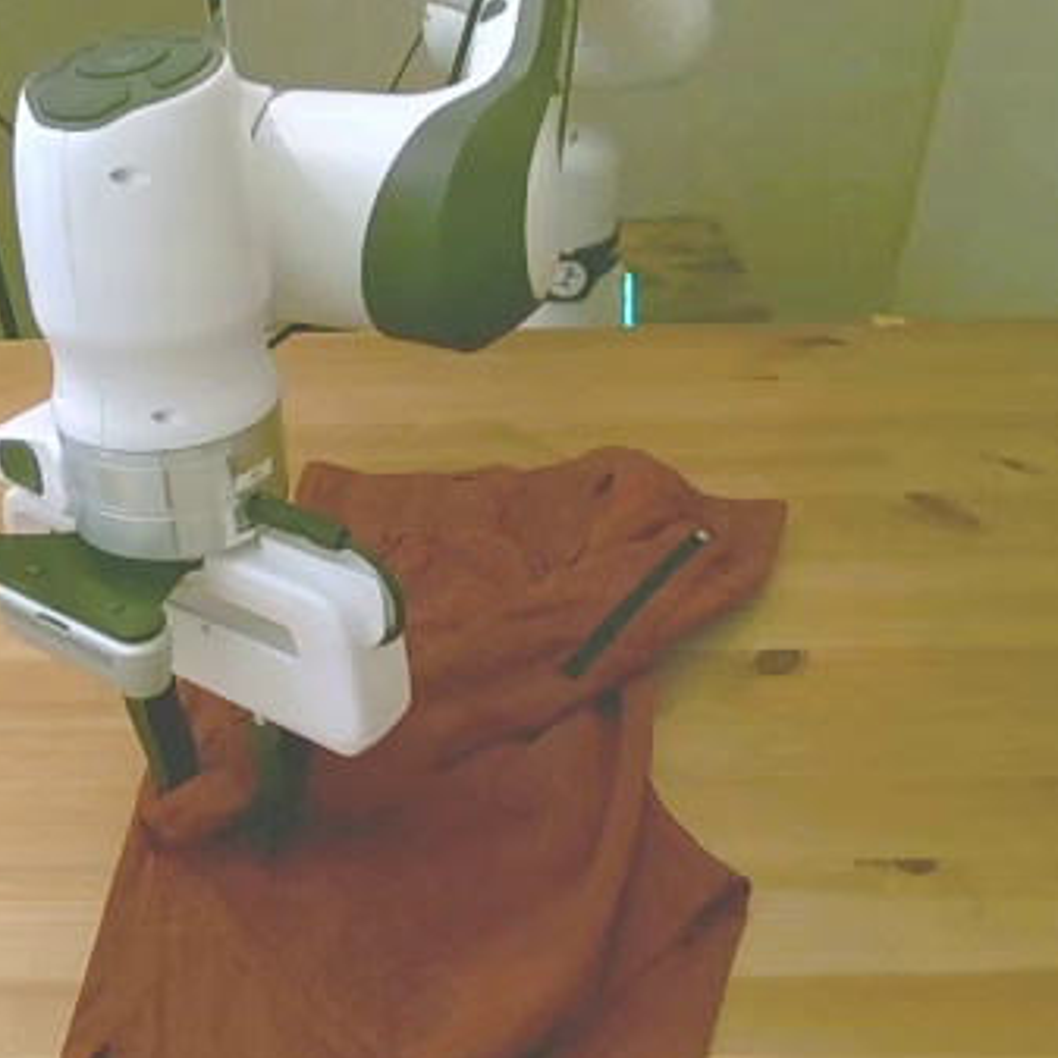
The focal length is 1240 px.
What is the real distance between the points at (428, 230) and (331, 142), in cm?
5.5
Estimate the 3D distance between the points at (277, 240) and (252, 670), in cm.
16.8
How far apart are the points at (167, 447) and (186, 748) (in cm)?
21.1
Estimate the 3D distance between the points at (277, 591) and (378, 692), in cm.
5.5
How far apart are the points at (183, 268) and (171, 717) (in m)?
0.253
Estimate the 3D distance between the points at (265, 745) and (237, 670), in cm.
4.3
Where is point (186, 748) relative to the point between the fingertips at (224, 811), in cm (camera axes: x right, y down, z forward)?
-2.0, -2.5, 1.5
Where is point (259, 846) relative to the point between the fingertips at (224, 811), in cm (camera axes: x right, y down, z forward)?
1.9, 0.6, -3.0
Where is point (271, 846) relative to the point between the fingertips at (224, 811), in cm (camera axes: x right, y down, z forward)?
2.5, 0.6, -3.0
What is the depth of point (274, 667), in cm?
47.7
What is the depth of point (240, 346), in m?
0.446
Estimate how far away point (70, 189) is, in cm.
40.4
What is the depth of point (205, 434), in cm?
44.5
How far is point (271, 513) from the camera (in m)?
0.463
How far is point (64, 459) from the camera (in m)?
0.470
